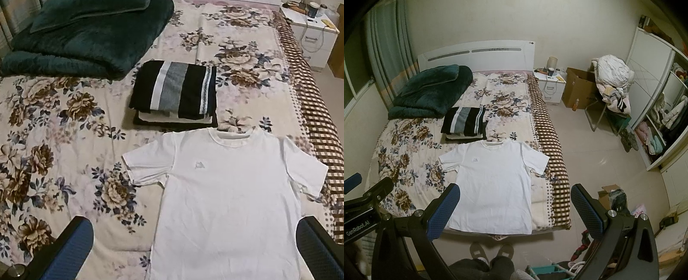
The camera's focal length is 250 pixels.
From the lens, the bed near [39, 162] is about 96 cm away.
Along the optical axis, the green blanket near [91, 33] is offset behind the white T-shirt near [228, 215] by 49 cm.
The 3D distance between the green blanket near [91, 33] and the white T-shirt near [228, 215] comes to 118 cm.
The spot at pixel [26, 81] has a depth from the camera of 126 cm.
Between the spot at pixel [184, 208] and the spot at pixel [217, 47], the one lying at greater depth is the spot at pixel [217, 47].
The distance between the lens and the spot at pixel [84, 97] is 117 cm.
